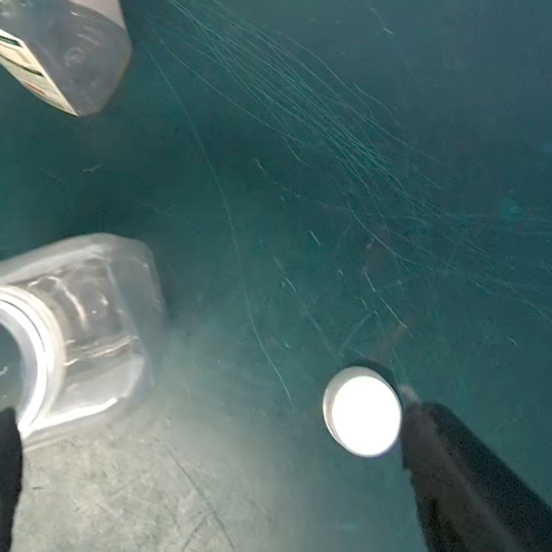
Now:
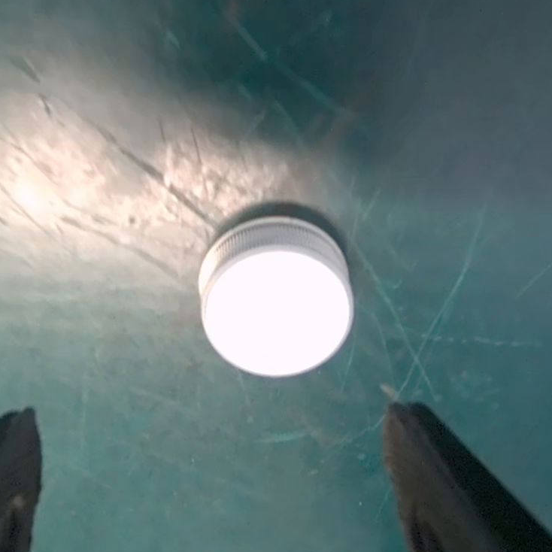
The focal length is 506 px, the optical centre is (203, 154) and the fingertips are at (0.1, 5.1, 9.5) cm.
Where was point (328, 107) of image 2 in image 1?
[396, 320]
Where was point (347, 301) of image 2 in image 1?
[399, 418]
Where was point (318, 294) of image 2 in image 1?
[382, 407]
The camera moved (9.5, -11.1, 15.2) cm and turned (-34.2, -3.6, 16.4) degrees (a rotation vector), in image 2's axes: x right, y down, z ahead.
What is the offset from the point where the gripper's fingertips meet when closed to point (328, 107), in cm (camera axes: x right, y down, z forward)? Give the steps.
Same point in image 1: (396, 320)
Lens distortion: small, but non-square pixels can throw off triangulation
Depth by eye: about 12.2 cm
Right of the camera = (x - centre x) * depth / focal length = (328 - 203) * 12.2 / 506 = 3.0 cm
Down from the camera = (y - centre y) * depth / focal length = (107 - 154) * 12.2 / 506 = -1.1 cm
Offset = (right, down, depth) - fingertips = (3.0, -1.1, 12.2) - (0.1, 5.1, 9.5) = (2.9, -6.2, 2.7) cm
Between the fingers? no
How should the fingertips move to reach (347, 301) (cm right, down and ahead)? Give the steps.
Same point in image 1: (399, 418)
Lens distortion: small, but non-square pixels can throw off triangulation
Depth by eye: about 12.9 cm
Right of the camera: about 3.7 cm
Down from the camera: about 3.5 cm
Offset = (right, down, depth) - fingertips = (3.7, 3.5, 12.9) - (0.1, 5.1, 9.5) = (3.6, -1.6, 3.4) cm
Between the fingers? no
